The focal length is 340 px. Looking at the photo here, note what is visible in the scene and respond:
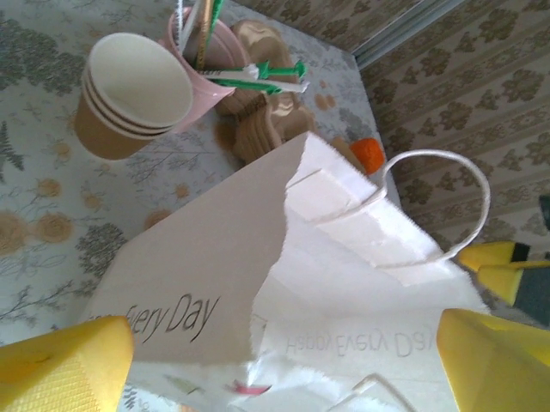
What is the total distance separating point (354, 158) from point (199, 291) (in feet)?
1.636

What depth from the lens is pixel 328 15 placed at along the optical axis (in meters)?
0.739

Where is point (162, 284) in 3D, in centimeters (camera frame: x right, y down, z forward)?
(-6.9, 4.7, 20.1)

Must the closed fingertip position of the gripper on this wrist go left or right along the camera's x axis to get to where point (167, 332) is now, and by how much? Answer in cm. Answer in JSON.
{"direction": "left", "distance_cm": 5.6}

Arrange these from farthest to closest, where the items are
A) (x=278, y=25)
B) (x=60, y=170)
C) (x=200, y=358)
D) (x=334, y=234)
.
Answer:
1. (x=278, y=25)
2. (x=60, y=170)
3. (x=334, y=234)
4. (x=200, y=358)

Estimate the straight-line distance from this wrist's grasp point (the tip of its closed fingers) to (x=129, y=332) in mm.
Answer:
45

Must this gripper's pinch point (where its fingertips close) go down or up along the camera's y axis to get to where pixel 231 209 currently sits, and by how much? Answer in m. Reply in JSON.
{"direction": "up", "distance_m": 0.033}

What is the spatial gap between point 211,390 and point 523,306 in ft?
0.975

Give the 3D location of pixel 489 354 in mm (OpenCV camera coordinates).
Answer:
(46, 32, 72)

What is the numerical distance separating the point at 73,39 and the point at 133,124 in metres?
0.190

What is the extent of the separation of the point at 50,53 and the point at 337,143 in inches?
16.76

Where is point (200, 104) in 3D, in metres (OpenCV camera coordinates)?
(-0.086, -0.113, 0.370)

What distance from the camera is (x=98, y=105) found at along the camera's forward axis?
26.7cm

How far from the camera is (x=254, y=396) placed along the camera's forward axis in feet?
0.421

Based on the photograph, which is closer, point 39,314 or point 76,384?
point 76,384

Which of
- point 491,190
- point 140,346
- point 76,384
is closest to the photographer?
point 76,384

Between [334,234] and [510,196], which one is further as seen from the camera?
[510,196]

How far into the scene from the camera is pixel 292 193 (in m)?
0.205

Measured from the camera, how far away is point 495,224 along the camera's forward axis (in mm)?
733

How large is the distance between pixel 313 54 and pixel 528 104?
1.491 ft

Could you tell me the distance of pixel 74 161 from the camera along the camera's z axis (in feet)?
1.116

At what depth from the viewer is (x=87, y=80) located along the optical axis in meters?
0.264

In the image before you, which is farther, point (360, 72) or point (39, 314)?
point (360, 72)

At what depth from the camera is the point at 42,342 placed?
0.249ft

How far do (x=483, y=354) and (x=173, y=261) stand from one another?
6.87 inches

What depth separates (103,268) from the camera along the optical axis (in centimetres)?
33.0

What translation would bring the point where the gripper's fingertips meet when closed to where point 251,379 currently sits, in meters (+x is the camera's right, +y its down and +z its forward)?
(-0.011, 0.026, 0.022)
